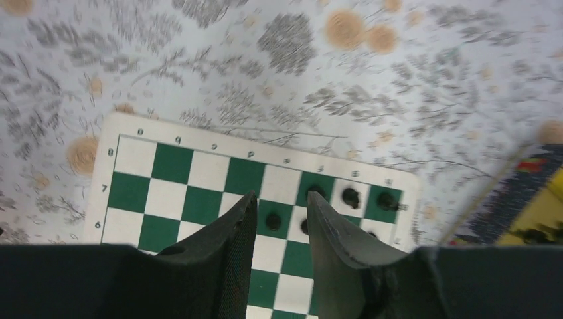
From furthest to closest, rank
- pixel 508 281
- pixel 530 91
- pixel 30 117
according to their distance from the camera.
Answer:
1. pixel 530 91
2. pixel 30 117
3. pixel 508 281

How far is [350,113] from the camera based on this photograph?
0.300 meters

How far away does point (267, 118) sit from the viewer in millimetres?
294

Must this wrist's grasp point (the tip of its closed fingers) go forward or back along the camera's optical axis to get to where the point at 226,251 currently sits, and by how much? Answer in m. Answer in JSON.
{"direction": "back", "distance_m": 0.074}

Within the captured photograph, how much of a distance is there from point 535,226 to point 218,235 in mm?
380

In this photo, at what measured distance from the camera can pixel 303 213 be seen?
300 mm

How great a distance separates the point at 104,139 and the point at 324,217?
0.871ft

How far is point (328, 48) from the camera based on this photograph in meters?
0.295

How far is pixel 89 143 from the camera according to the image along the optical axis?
28.3 centimetres

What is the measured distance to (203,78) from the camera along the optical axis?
28.7cm

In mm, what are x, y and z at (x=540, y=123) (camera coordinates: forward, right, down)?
(314, 283, -43)

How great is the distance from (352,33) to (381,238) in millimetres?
217

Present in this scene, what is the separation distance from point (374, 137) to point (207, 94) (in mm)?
178

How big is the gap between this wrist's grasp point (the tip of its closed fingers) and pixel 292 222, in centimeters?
15.7

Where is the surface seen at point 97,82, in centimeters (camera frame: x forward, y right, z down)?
(28.0, -18.4, -7.9)

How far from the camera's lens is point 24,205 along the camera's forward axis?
28.1cm

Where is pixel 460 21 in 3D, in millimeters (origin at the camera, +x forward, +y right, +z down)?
(303, 188, -150)

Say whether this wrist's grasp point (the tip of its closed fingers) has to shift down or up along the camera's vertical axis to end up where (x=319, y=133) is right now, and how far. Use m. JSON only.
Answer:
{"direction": "up", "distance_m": 0.049}

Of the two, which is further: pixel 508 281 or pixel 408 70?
pixel 408 70

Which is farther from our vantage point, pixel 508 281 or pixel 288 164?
pixel 288 164

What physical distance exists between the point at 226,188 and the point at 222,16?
6.80 inches

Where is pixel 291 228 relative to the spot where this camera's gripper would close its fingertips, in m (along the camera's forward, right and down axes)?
(0.150, 0.009, 0.051)

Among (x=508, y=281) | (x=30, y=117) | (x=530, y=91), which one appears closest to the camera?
(x=508, y=281)

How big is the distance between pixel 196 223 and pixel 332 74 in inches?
8.16

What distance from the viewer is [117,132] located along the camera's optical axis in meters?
0.282

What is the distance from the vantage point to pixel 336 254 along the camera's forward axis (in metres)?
0.072
